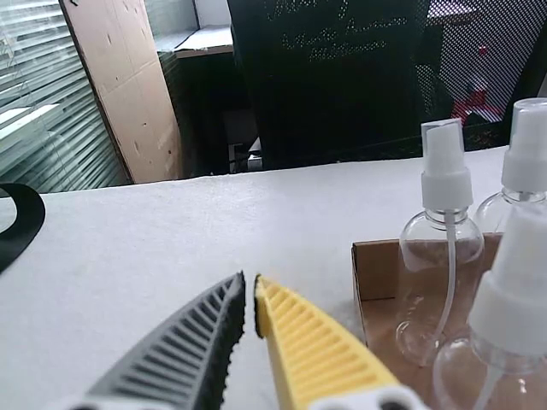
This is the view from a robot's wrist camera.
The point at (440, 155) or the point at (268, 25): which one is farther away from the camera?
The point at (268, 25)

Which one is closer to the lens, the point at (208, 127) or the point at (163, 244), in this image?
The point at (163, 244)

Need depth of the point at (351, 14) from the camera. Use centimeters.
Approx. 54.0cm

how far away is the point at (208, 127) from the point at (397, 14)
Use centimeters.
Approx. 124.8cm

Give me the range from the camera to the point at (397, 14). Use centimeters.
Approx. 54.0cm

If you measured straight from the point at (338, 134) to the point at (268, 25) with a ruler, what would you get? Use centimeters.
Approx. 20.7cm

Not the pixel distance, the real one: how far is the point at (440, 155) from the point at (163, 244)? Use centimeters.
Approx. 30.1cm

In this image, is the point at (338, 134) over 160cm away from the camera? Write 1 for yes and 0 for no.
0

